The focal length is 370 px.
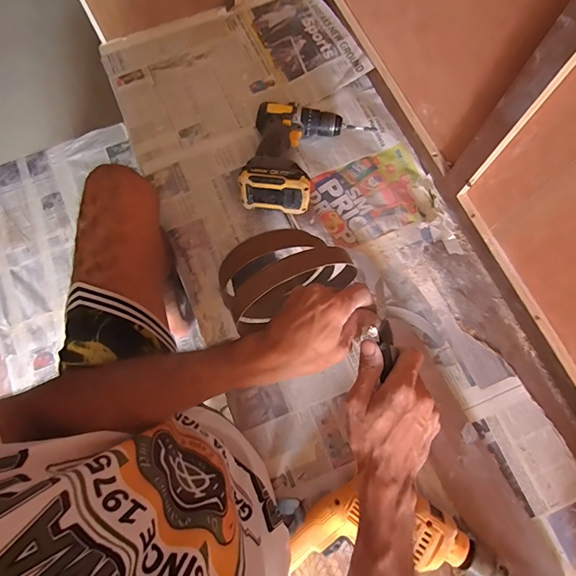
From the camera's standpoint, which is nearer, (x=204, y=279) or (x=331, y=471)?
(x=331, y=471)

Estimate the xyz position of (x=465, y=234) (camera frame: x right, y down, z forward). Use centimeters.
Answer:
(32.0, -9.7, 66.5)

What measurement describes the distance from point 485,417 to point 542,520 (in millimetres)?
154

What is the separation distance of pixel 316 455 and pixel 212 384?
0.291 m

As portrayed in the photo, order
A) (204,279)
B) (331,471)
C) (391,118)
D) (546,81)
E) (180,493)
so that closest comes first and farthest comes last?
(180,493) → (546,81) → (331,471) → (204,279) → (391,118)

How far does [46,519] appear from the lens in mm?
195

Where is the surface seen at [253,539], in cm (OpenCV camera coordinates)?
(-3.5, 25.6, 37.6)

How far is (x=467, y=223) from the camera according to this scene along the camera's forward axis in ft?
2.139

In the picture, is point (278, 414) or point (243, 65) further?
point (243, 65)

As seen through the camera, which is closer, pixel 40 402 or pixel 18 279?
pixel 40 402

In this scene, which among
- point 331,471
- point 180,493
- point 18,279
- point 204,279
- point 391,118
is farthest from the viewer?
point 18,279

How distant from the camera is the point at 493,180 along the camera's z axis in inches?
22.62

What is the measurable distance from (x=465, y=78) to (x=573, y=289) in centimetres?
34.8

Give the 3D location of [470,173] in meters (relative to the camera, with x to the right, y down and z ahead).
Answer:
(0.289, -0.182, 0.584)

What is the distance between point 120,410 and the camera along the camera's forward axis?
340mm

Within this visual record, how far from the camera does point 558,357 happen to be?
57.4cm

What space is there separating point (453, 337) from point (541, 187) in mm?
257

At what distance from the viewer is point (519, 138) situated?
506mm

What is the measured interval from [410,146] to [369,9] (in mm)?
270

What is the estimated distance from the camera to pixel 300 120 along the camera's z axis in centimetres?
68.3

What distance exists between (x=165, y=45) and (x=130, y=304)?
635 mm

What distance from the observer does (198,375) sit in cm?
35.5

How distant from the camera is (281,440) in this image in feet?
1.874
